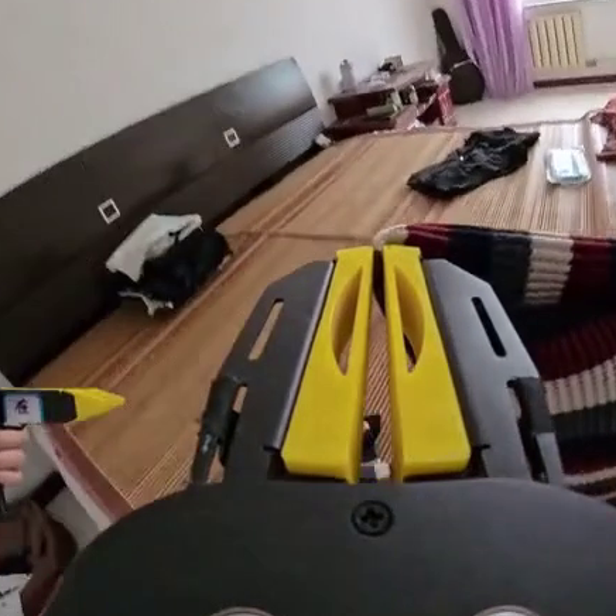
When the spot at <151, 421> and the spot at <409, 201> are compared by camera distance, the farther is the spot at <409, 201>.
The spot at <449, 158> has a depth from the camera of 1.49m.
In camera coordinates, the spot at <199, 300> has a depth of 1.39m.
Between the spot at <105, 175> and the spot at <264, 62>, the one that lies farther from the camera is the spot at <264, 62>.
The spot at <420, 17> is at a depth of 3.35m.
